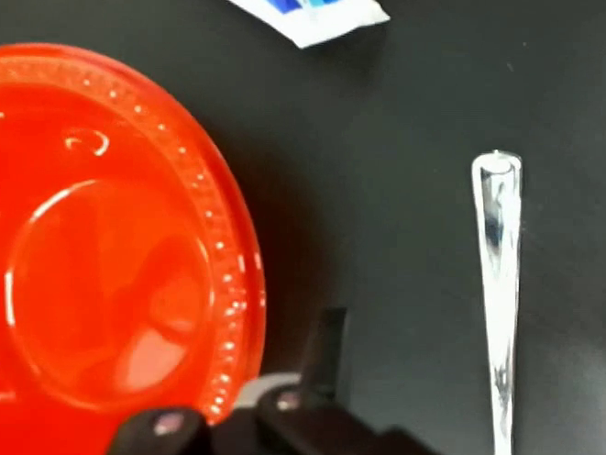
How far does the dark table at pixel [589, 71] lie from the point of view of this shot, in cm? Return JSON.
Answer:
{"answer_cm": 23.2}
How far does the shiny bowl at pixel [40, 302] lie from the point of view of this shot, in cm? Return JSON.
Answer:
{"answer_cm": 30.2}
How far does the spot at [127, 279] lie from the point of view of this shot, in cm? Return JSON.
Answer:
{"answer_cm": 28.8}
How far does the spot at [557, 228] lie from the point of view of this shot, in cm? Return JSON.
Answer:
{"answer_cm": 23.4}
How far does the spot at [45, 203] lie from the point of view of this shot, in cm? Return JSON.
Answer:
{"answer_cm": 29.8}
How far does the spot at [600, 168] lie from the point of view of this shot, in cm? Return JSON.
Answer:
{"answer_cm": 22.9}
